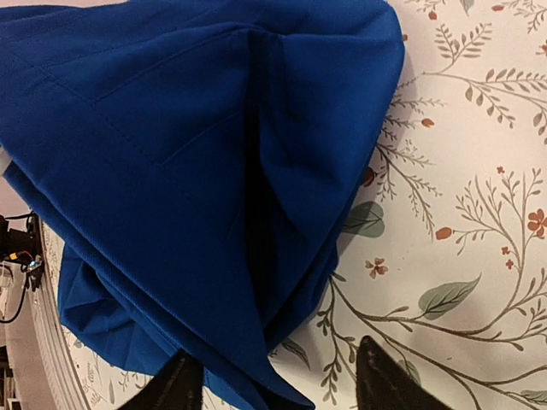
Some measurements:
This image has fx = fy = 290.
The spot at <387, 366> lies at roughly 0.069 m from the camera.
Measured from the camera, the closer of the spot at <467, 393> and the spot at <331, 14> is the spot at <467, 393>.
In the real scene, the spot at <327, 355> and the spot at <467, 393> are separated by 0.075 m, point to point.
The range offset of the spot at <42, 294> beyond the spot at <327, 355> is 0.253 m.
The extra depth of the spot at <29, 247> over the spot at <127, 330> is 0.217 m.
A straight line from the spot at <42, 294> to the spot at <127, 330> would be 0.346 m long.
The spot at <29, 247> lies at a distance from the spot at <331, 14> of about 0.622 m.
